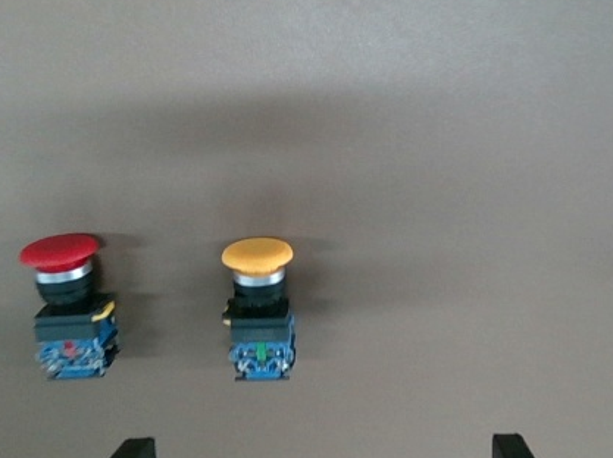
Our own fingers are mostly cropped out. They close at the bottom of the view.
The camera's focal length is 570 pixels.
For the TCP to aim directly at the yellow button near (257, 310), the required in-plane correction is 4.7cm to the left and 0.1cm up.
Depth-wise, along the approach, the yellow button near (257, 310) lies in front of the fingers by 16.0cm.
